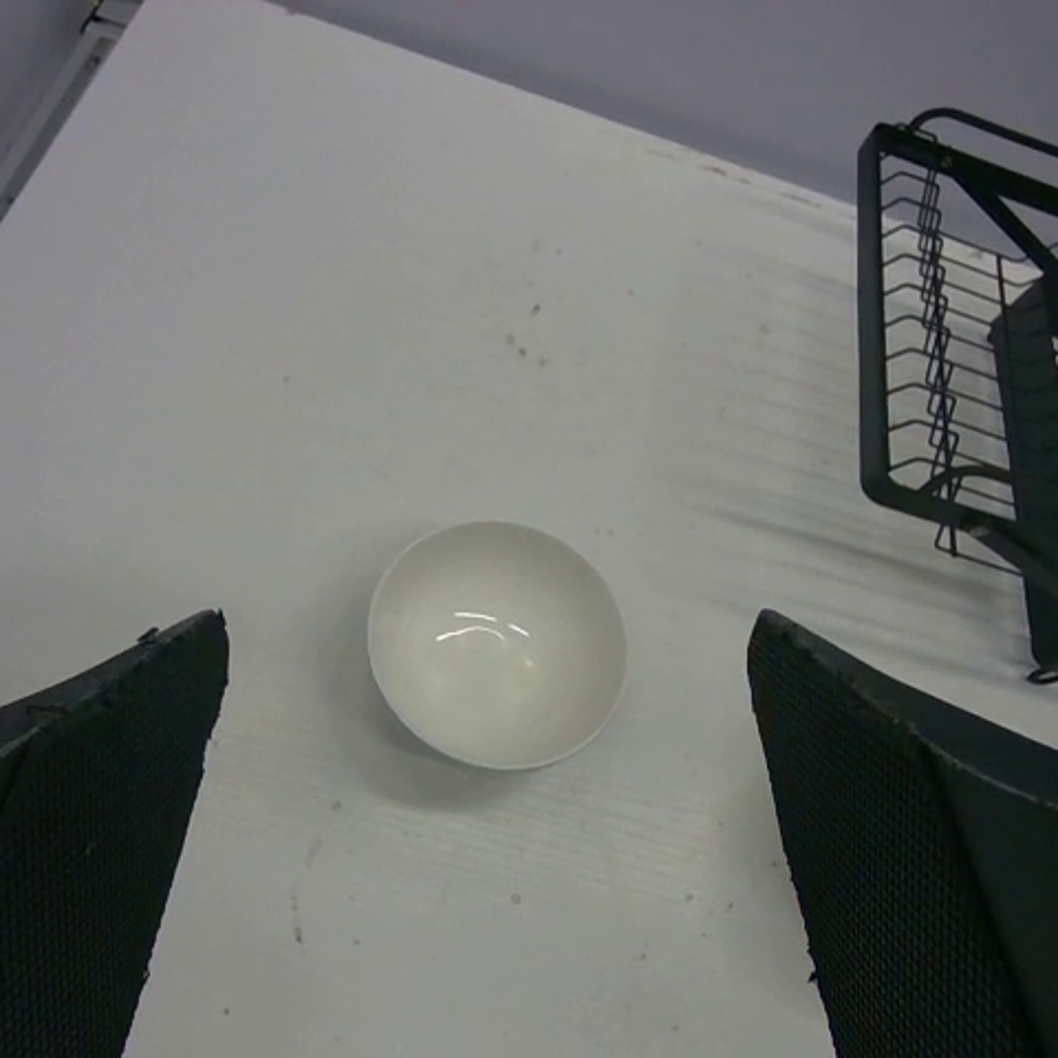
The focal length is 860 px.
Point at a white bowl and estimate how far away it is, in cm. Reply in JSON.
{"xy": [499, 649], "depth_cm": 44.4}
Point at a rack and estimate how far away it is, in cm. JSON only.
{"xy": [1037, 364], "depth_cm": 56.0}
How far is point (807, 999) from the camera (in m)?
0.405
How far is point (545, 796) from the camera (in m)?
0.417
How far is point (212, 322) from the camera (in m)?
0.489
